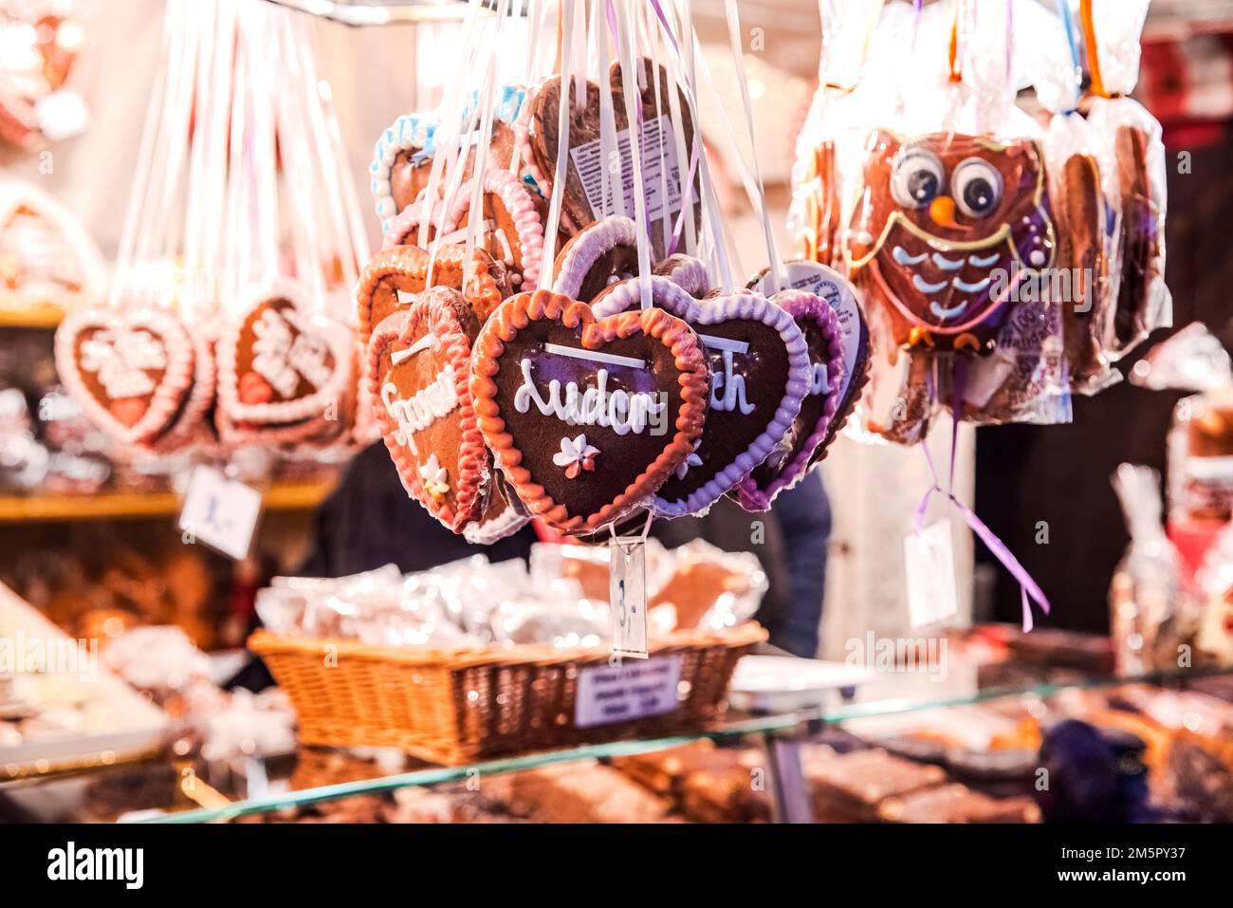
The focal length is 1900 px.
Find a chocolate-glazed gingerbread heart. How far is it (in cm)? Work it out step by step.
Pixel: (587, 403)
Edge pixels: (481, 332), (673, 468)
Size in pixels = sqrt((673 - 481)^2 + (468 - 332)^2) = 235 px
Real size ≈ 13.5 cm
Distance = focal length * real size / size in pixels = 1900 * 13.5 / 235 = 109.1 cm
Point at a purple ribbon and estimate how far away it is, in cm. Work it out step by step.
Pixel: (972, 517)
Edge pixels: (954, 366), (1028, 631)
Size in pixels = sqrt((1028 - 954)^2 + (631 - 366)^2) = 275 px
Real size ≈ 19.8 cm
Distance = focal length * real size / size in pixels = 1900 * 19.8 / 275 = 136.8 cm
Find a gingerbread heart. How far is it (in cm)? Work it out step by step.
Pixel: (432, 403)
Edge pixels: (417, 295), (451, 529)
Size in pixels = sqrt((451 - 417)^2 + (529 - 295)^2) = 236 px
Real size ≈ 14.4 cm
Distance = focal length * real size / size in pixels = 1900 * 14.4 / 236 = 115.9 cm
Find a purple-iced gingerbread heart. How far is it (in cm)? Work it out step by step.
Pixel: (810, 409)
Edge pixels: (765, 509), (827, 305)
Size in pixels = sqrt((827 - 765)^2 + (509 - 305)^2) = 213 px
Real size ≈ 13.4 cm
Distance = focal length * real size / size in pixels = 1900 * 13.4 / 213 = 119.5 cm
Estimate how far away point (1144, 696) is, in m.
2.017
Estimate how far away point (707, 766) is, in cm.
172.4
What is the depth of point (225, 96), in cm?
164.7
